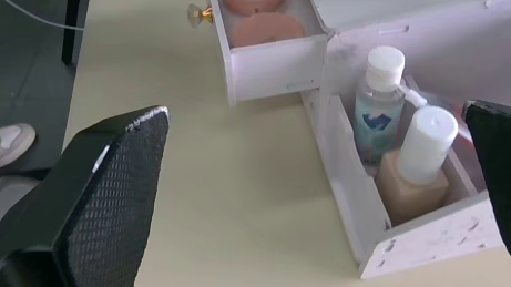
To get the white cap seen at (432, 132) out of the picture by the longest sideways route, do I slide it left or right? Answer: left
Sweeping your gaze down the frame from its upper edge, which would you notice first, the white cap seen at (432, 132) or the beige bottle seen at (412, 185)? Answer: the white cap
